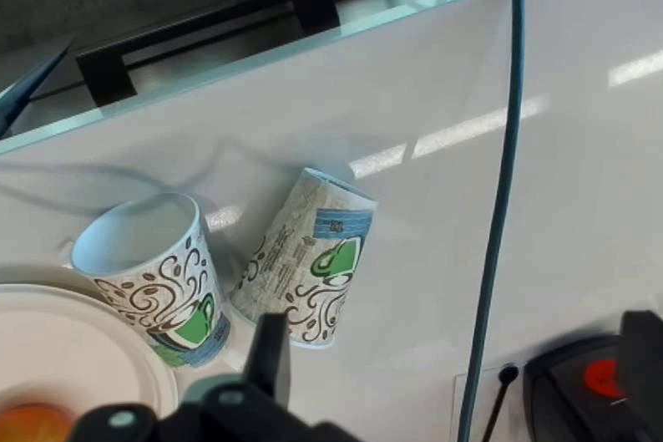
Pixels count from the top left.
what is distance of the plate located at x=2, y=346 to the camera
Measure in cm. approx. 46.8 cm
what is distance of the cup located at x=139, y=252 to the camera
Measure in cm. approx. 39.1 cm
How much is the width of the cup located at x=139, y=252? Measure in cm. approx. 7.4 cm
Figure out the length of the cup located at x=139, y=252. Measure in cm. approx. 12.0 cm
